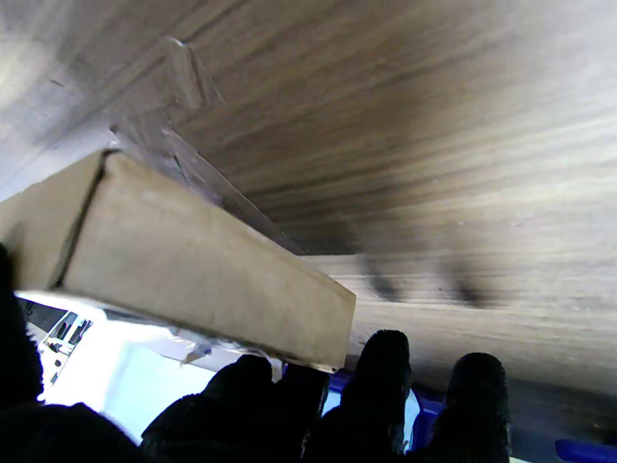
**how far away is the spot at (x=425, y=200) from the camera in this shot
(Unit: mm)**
Around 115 mm

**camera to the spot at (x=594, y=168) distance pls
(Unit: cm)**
Around 9 cm

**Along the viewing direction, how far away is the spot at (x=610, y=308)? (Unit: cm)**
Around 13 cm

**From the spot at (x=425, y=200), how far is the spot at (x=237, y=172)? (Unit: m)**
Around 0.07 m

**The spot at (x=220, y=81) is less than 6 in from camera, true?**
Yes

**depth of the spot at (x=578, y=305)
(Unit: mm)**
Around 137 mm

